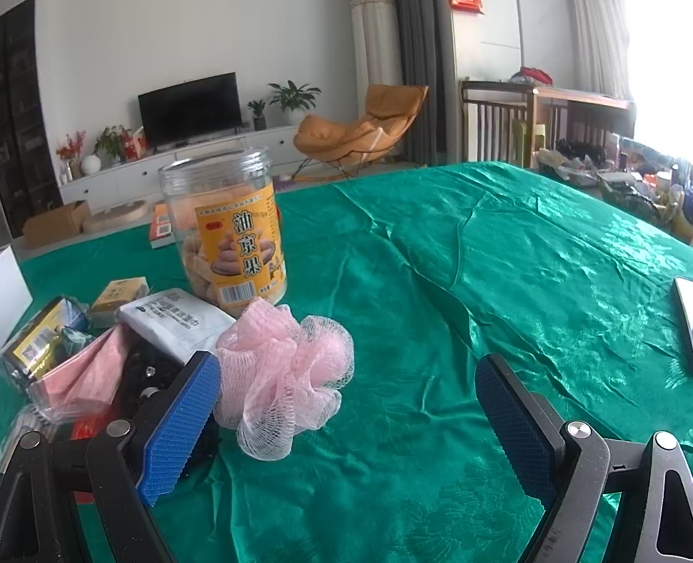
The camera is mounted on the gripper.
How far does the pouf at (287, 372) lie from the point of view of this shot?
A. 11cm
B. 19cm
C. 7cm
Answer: B.
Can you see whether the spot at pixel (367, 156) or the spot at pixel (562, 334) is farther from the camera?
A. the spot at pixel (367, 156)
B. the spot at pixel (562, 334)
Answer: A.
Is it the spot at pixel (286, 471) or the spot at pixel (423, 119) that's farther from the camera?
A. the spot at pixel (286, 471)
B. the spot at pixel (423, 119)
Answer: B.
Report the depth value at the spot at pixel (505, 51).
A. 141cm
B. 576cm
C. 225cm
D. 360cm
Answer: C.
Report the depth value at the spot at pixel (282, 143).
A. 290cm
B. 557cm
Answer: A.
